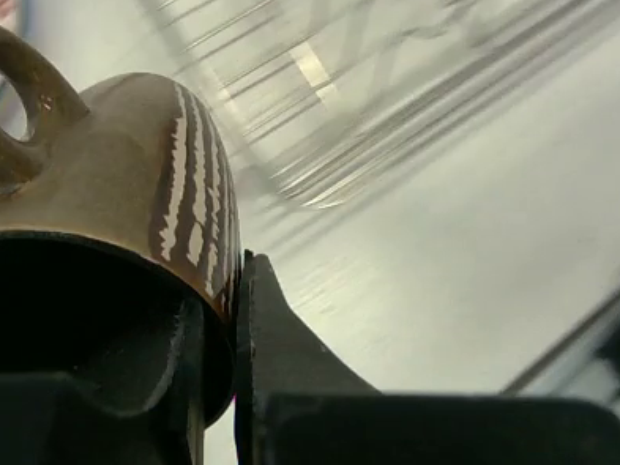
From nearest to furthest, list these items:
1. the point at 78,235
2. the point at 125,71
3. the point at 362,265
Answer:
the point at 78,235, the point at 125,71, the point at 362,265

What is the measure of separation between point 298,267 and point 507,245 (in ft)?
0.471

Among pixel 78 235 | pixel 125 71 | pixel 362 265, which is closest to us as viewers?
pixel 78 235

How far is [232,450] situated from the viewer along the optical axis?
36.2 cm

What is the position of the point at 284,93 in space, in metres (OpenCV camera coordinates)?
(-0.016, -0.087, 0.382)

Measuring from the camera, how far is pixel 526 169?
0.428 m

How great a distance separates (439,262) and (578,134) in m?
0.141

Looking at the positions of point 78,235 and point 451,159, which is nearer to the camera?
point 78,235

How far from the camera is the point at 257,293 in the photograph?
10.9 cm

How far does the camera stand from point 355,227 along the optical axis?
0.391 m

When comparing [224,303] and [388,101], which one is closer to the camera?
[224,303]

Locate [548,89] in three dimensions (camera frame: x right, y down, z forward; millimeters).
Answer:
(166, -101, 437)

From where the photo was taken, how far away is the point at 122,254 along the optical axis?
0.099 metres

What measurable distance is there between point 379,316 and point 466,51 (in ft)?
0.618

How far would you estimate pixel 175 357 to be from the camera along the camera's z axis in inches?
3.51

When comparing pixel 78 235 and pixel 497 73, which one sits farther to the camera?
pixel 497 73

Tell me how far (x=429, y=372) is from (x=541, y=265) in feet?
0.351

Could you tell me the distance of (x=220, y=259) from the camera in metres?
0.116

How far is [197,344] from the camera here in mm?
100

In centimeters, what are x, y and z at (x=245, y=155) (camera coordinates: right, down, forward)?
(-4.0, -4.8, 37.4)

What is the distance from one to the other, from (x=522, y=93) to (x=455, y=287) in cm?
14.4

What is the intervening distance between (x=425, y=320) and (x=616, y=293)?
0.473 feet

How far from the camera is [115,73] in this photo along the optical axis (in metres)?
0.354
